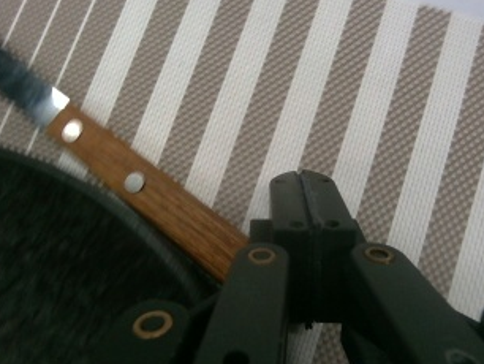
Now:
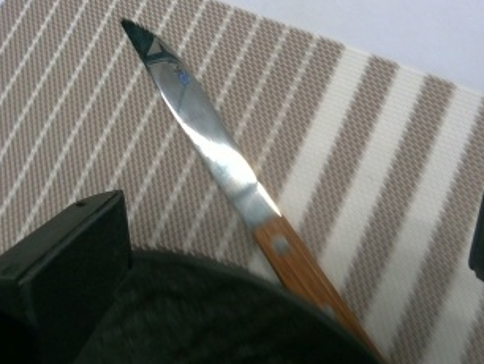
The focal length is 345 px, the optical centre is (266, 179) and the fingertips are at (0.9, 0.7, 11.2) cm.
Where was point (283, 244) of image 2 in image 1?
[76, 131]
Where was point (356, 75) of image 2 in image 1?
out of view
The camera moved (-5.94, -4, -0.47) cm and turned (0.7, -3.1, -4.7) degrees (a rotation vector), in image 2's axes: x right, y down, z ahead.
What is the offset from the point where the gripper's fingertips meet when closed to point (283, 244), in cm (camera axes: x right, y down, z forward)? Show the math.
In image 1: (76, 131)
Lens distortion: small
With the camera's turn undone = (76, 131) rotated by (-0.7, 3.1, 4.7) degrees = (104, 122)
Shift in x = 104 - 283 = -179 px
Pixels from centre = 104 - 266 = -162 px
Depth = (focal length · move right - pixels from centre · move ahead) / shift = (345 · (-5.94) - (-162) · (-0.47)) / (-179) = (-2049.3 - 76.14) / (-179) = -2125.44 / (-179) = 11.9 cm
Right of the camera = (x - centre x) · depth / focal length = (283 - 266) · 11.9 / 345 = 0.6 cm
Down from the camera = (y - centre y) · depth / focal length = (244 - 179) · 11.9 / 345 = 2.2 cm
From the fingertips = (right, down, depth) - fingertips = (0.6, 2.2, 11.9) - (0.9, 0.7, 11.2) = (-0.3, 1.5, 0.7) cm
If I closed now, would that point be between the fingertips? maybe
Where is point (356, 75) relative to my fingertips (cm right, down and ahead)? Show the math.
In image 1: out of view, so can't triangulate
Depth ≈ 13.5 cm
Right of the camera = (x - centre x) · depth / focal length = (356 - 266) · 13.5 / 345 = 3.5 cm
Down from the camera = (y - centre y) · depth / focal length = (75 - 179) · 13.5 / 345 = -4.1 cm
From the fingertips = (right, down, depth) - fingertips = (3.5, -4.1, 13.5) - (0.9, 0.7, 11.2) = (2.6, -4.8, 2.3) cm
If I closed now, would that point be between the fingertips? no
